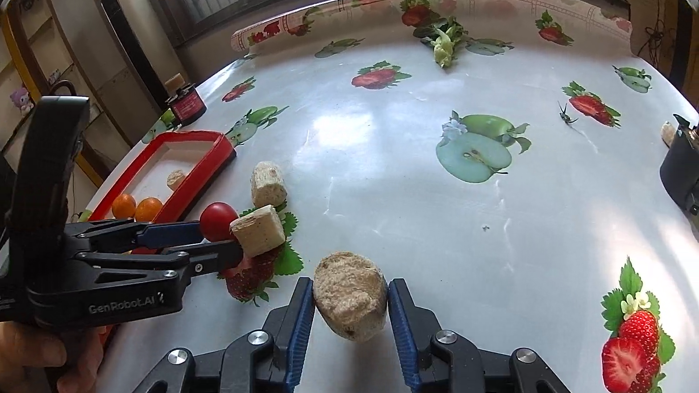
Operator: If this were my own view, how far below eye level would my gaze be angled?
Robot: approximately 46°
